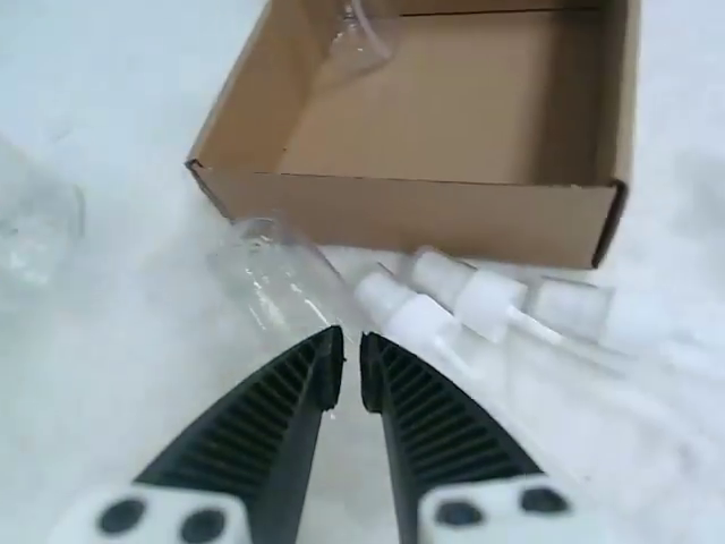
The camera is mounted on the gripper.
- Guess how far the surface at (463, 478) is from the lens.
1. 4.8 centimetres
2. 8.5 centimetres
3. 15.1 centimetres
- 2. 8.5 centimetres
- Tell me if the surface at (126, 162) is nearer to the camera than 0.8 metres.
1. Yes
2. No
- 1. Yes
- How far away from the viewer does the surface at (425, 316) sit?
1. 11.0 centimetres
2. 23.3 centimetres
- 2. 23.3 centimetres
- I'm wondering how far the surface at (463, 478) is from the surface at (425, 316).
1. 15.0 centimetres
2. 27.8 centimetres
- 1. 15.0 centimetres
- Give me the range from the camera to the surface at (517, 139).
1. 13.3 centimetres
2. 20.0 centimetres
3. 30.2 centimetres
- 3. 30.2 centimetres
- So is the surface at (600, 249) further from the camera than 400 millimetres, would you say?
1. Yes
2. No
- 2. No
